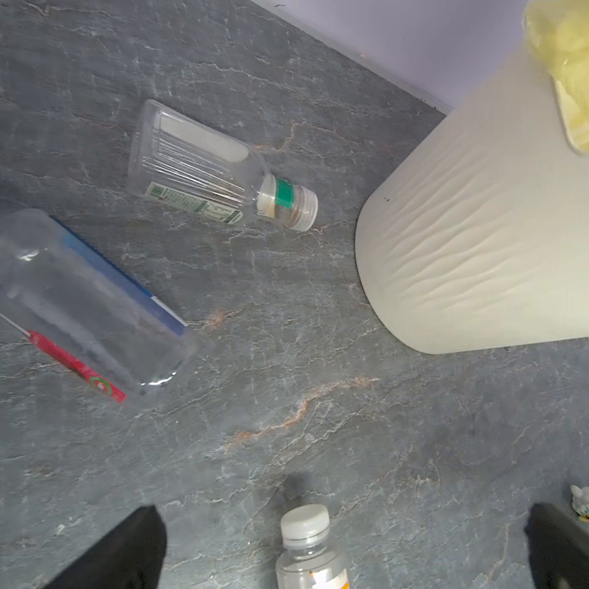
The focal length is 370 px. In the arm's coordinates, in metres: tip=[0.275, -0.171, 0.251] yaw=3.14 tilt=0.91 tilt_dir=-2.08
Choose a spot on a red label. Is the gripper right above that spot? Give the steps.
Red label: pixel (44, 344)
Where the gripper would land: (170, 472)
Gap right in the image ≈ -0.088 m
Gap up in the image ≈ 0.076 m
Image right, in the arm's axes = (cos(yaw), sin(yaw)) = (cos(3.14), sin(3.14)) = (-1.000, 0.002)
Image up, in the arm's axes = (-sin(yaw), cos(yaw)) = (-0.002, -1.000)
Move = gap right × image right + gap up × image up = -0.088 × (-1.000, 0.002) + 0.076 × (-0.002, -1.000) = (0.088, -0.076) m
New position = tip + move = (0.275, -0.171) + (0.088, -0.076) = (0.363, -0.247) m
Distance to move = √(0.088² + (-0.076)²) = 0.116 m
Lined up (within 0.02 m)? 0.116 ≥ 0.02, so no
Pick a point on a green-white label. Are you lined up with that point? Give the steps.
Green-white label: pixel (163, 193)
Where the gripper would land: (170, 472)
Gap right in the image ≈ -0.035 m
Gap up in the image ≈ 0.200 m
Image right, in the arm's axes = (cos(yaw), sin(yaw)) = (cos(3.14), sin(3.14)) = (-1.000, 0.002)
Image up, in the arm's axes = (-sin(yaw), cos(yaw)) = (-0.002, -1.000)
Move = gap right × image right + gap up × image up = -0.035 × (-1.000, 0.002) + 0.200 × (-0.002, -1.000) = (0.035, -0.200) m
New position = tip + move = (0.275, -0.171) + (0.035, -0.200) = (0.310, -0.371) m
Distance to move = √(0.035² + (-0.200)²) = 0.203 m
Lined up (within 0.02 m)? 0.203 ≥ 0.02, so no
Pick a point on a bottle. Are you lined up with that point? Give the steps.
Bottle: pixel (196, 168)
Where the gripper would land: (170, 472)
Gap right in the image ≈ -0.016 m (measured parallel to the ground, though from here the point appears right of the landing spot)
Gap up in the image ≈ 0.214 m
Image right, in the arm's axes = (cos(yaw), sin(yaw)) = (cos(3.14), sin(3.14)) = (-1.000, 0.002)
Image up, in the arm's axes = (-sin(yaw), cos(yaw)) = (-0.002, -1.000)
Move = gap right × image right + gap up × image up = -0.016 × (-1.000, 0.002) + 0.214 × (-0.002, -1.000) = (0.016, -0.214) m
New position = tip + move = (0.275, -0.171) + (0.016, -0.214) = (0.291, -0.385) m
Distance to move = √(0.016² + (-0.214)²) = 0.215 m
Lined up (within 0.02 m)? 0.215 ≥ 0.02, so no
